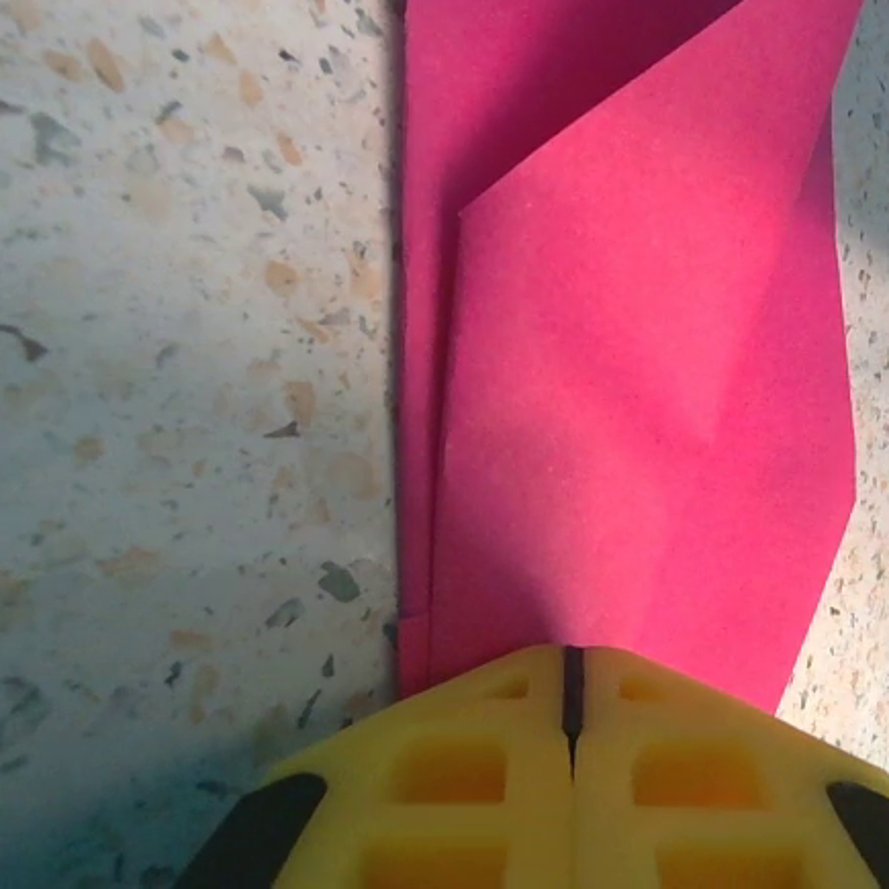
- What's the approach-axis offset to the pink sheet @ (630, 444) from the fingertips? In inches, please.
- 0.7in
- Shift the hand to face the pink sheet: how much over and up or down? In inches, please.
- right by 0.3in, then up by 0.9in
